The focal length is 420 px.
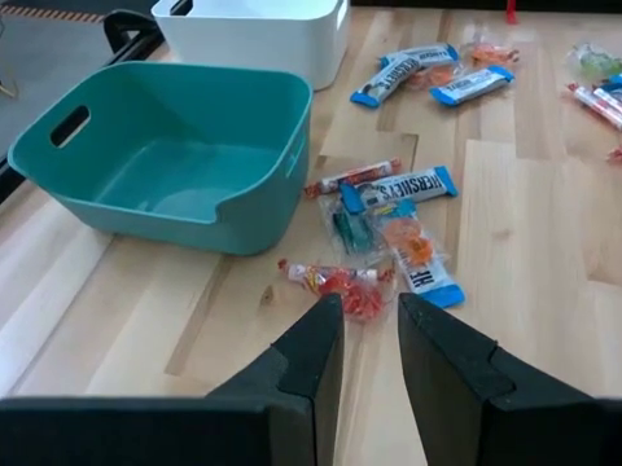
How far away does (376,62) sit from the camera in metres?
0.483

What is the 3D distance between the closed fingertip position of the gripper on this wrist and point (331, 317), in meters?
0.023

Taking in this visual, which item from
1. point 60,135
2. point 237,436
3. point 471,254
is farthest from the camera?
point 60,135

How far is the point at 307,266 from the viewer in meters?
0.303

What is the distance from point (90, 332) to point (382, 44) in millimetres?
440

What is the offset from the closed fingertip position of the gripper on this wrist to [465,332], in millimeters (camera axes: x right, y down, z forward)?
(14, -1, -29)

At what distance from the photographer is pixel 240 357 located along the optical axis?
27.0 centimetres

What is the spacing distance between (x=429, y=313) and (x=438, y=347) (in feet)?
0.054

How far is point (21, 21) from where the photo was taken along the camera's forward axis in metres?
2.821

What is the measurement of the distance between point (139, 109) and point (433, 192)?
27.6 cm

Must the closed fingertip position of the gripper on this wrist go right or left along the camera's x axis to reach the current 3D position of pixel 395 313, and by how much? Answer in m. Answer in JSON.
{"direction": "right", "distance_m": 0.041}

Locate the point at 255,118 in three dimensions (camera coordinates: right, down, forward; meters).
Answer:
(-0.048, -0.100, 0.371)

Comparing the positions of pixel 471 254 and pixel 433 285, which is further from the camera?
pixel 471 254

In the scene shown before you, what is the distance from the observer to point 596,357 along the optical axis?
9.51 inches

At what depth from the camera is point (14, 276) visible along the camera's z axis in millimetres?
335

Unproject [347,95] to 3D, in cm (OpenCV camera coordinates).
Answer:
(4.0, -14.7, 44.8)

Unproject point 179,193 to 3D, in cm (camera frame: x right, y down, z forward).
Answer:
(-11.4, -3.4, 37.0)

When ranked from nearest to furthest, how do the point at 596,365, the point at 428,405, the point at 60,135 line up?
1. the point at 428,405
2. the point at 596,365
3. the point at 60,135

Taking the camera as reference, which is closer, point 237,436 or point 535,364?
point 237,436

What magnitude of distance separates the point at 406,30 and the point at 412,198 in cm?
30.2

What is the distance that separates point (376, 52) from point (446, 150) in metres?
0.192

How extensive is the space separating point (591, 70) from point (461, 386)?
1.601 feet

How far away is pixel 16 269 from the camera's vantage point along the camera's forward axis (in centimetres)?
33.9

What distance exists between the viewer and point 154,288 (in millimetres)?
313

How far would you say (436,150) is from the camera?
377mm

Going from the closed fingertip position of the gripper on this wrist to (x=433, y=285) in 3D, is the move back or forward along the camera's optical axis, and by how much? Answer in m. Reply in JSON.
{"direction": "forward", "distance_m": 0.169}

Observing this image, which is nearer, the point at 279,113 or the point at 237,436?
the point at 237,436
